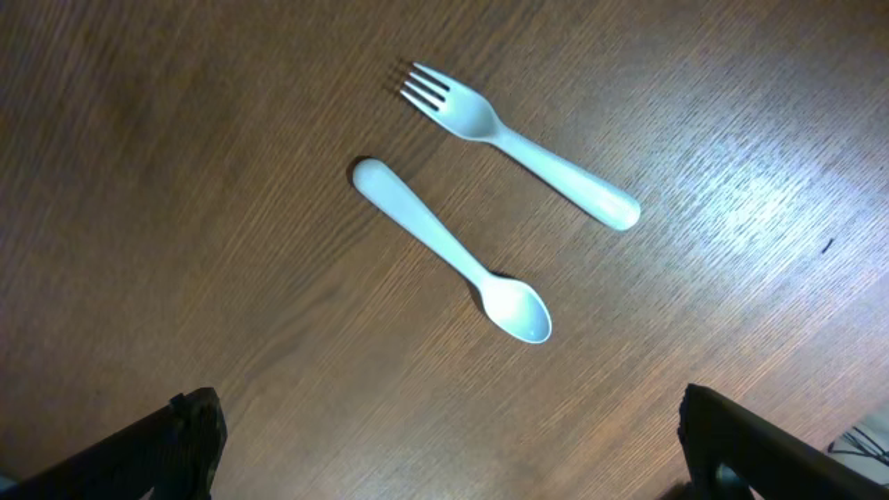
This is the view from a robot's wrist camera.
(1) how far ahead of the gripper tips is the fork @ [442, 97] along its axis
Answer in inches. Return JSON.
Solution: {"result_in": 7.5}
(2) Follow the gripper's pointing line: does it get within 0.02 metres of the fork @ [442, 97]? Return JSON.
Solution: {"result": false}
